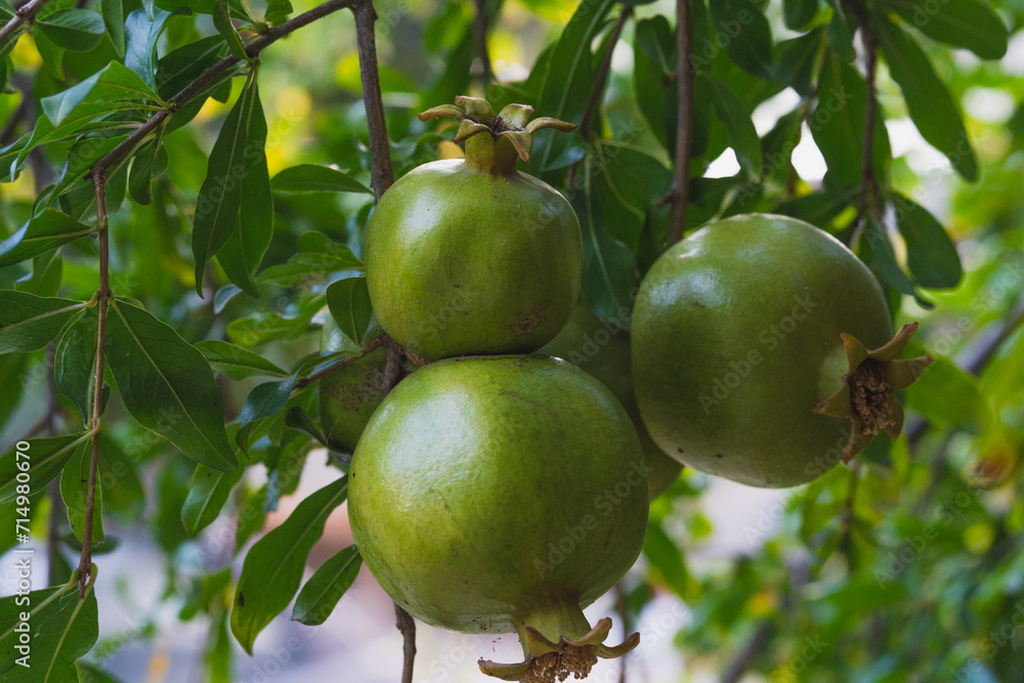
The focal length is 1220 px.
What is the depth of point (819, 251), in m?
0.365
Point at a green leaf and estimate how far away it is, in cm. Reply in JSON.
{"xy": [223, 185], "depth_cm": 37.2}
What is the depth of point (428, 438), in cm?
30.8
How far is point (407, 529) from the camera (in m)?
0.305
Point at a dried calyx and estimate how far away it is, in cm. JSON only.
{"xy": [498, 130], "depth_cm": 33.3}
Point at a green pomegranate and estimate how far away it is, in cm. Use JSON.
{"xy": [765, 352], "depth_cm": 35.4}
